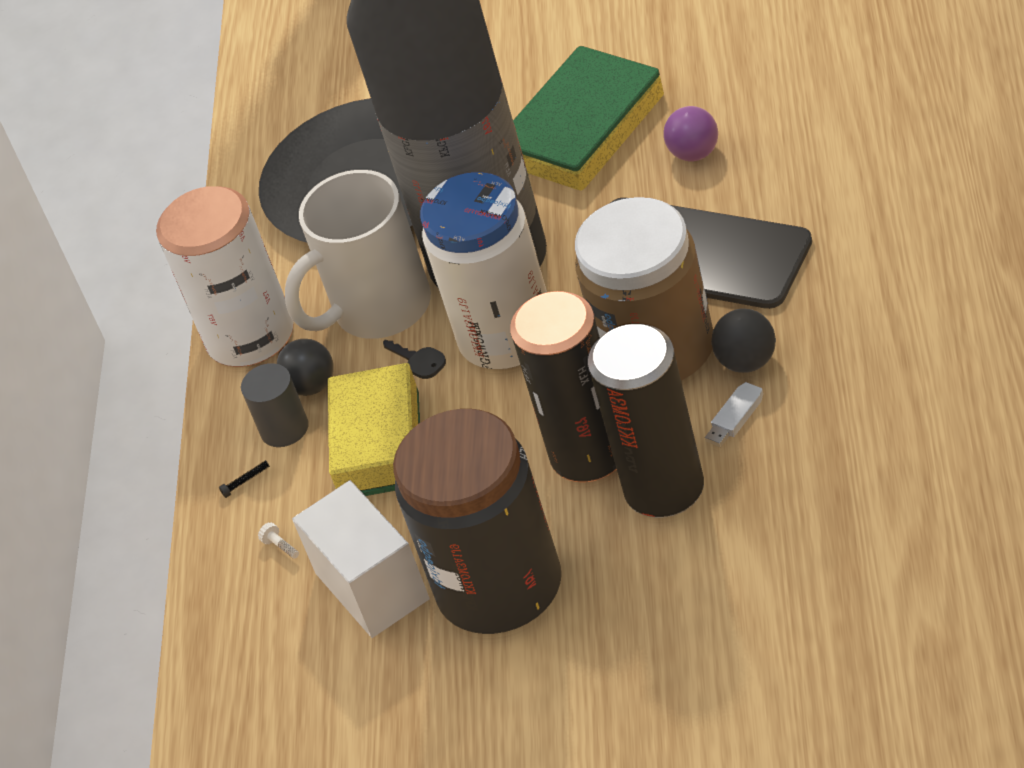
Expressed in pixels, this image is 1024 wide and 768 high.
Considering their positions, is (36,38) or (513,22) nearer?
(513,22)

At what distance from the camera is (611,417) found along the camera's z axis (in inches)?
61.59

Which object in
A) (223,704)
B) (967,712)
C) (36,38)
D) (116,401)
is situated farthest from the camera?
(36,38)

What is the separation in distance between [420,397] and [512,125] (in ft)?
0.65

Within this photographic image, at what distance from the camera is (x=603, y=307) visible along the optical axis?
165.3cm

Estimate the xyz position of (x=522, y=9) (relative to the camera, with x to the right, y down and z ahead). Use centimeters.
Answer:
(0.8, -29.5, 200.2)

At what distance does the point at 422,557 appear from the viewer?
1.56 metres

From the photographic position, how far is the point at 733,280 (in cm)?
174.7

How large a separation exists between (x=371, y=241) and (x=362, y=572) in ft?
0.86

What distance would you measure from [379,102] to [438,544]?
32.4 centimetres

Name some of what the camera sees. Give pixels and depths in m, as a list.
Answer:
- jar (481, 263): 1.664 m
- can (225, 275): 1.730 m

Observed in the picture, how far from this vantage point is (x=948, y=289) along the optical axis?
171.1cm

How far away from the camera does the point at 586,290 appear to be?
5.431ft

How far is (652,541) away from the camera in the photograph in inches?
63.77

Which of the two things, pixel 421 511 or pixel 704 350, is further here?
pixel 704 350

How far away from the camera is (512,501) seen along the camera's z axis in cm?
151.7

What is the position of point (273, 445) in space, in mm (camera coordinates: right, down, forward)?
(-164, 42, 1742)

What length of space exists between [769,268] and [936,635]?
12.93 inches
